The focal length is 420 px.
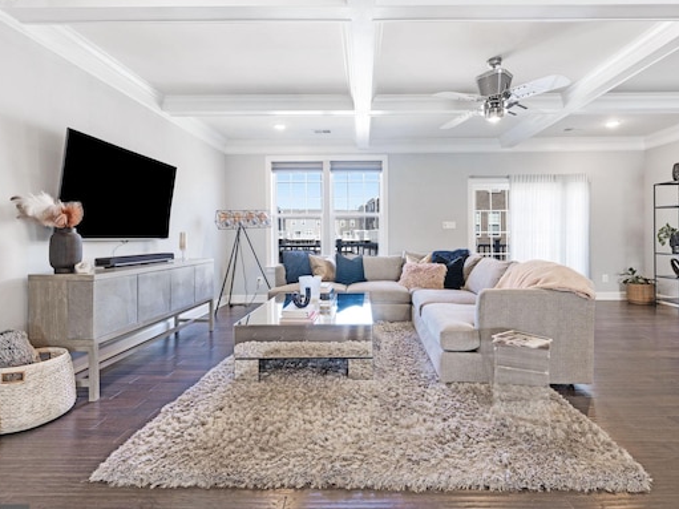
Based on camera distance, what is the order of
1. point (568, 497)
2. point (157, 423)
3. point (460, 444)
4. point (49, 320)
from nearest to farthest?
1. point (568, 497)
2. point (460, 444)
3. point (157, 423)
4. point (49, 320)

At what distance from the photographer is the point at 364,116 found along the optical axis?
4758 mm

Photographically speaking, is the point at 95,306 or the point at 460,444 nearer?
the point at 460,444

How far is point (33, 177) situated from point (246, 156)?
157 inches

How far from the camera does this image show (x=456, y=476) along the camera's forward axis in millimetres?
1755

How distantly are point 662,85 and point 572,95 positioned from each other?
89cm

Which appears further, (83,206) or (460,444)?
(83,206)

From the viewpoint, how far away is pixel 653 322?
4.82 meters

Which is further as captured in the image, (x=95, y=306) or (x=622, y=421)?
(x=95, y=306)

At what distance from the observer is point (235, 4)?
2.55m

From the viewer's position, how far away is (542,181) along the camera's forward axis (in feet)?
21.5

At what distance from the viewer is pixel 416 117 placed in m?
5.20

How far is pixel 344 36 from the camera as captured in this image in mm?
3088

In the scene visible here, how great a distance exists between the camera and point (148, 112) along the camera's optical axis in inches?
177

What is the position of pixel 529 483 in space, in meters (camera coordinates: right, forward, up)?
(0.79, 1.71, -0.95)

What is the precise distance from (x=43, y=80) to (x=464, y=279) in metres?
4.36

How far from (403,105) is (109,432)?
399 centimetres

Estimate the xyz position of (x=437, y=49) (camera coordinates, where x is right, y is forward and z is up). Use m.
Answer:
(0.81, 3.39, 1.68)

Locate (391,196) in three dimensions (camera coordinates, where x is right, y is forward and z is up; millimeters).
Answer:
(847, 6718, 946)

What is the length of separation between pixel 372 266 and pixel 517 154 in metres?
3.16

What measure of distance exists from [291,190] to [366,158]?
132 centimetres

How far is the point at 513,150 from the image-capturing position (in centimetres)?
659

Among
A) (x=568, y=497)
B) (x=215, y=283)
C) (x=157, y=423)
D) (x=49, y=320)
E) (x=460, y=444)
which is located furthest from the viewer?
(x=215, y=283)
